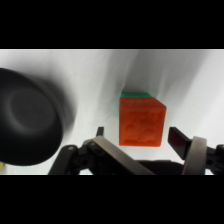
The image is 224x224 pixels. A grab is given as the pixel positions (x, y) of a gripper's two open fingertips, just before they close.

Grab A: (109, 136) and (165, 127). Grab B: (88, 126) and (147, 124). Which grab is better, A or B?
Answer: A

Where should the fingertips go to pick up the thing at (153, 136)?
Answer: [[107, 115], [167, 112]]

